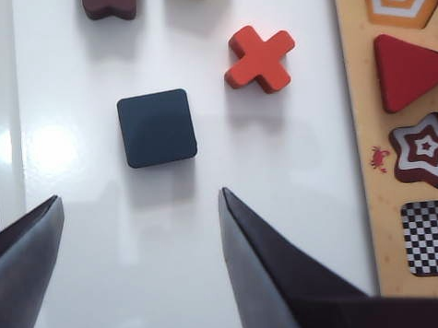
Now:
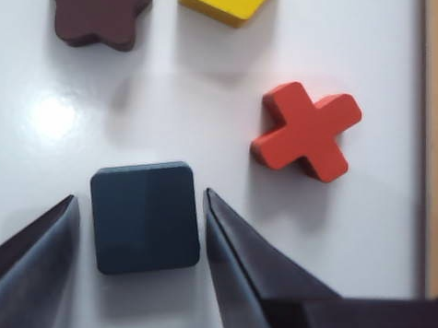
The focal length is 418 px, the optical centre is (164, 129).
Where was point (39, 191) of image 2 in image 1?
[80, 121]
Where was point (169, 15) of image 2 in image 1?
out of view
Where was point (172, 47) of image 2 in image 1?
[162, 14]
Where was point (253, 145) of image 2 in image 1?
[225, 74]
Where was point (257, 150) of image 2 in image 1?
[228, 76]
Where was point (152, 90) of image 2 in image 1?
[151, 45]
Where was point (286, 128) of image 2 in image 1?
[245, 57]
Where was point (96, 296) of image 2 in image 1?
[128, 192]
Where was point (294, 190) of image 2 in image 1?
[258, 104]
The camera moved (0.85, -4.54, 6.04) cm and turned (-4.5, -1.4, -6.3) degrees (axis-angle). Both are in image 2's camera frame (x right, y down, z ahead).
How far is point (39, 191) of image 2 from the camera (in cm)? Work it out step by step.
Same point in image 1: (80, 121)
Lens distortion: small
Corrected for the turn = (80, 121) rotated by (4.5, 1.4, 6.3) degrees = (93, 80)
Shift in y = 80 - 191 = -111 px
Pixels from centre = 80 - 129 = -49 px
Depth = (focal length * move down - pixels from centre * move ahead) / shift = (418 * (-4.54) - (-49) * 6.04) / (-111) = (-1897.72 - (-295.96)) / (-111) = -1601.76 / (-111) = 14.4 cm
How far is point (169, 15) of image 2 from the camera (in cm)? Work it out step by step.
Same point in image 1: out of view, so can't triangulate
Estimated depth ~ 14.6 cm
